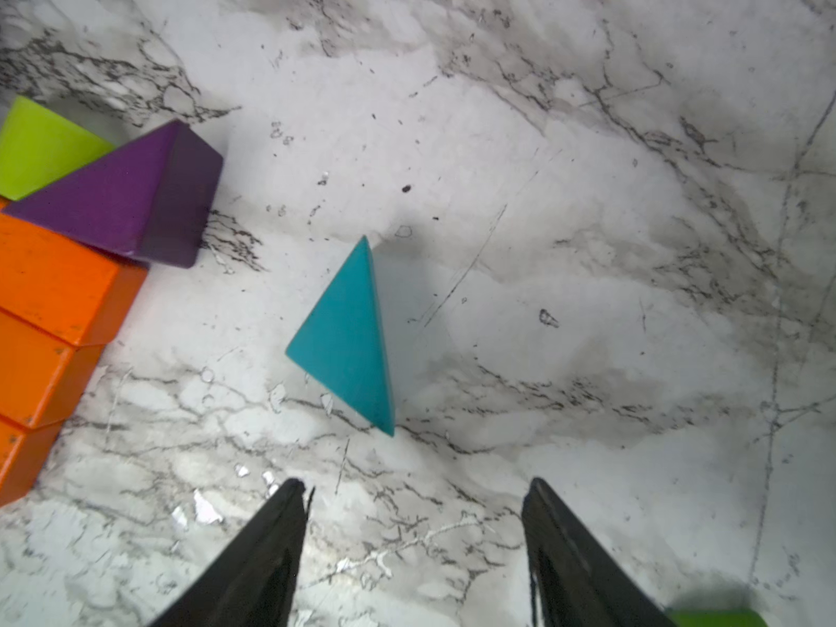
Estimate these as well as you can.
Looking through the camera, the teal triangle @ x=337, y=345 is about 105 millimeters away.
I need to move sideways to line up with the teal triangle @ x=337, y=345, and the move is 25 millimeters to the left.
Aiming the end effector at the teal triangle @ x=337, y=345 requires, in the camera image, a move up.
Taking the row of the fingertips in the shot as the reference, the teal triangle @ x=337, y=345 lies above it.
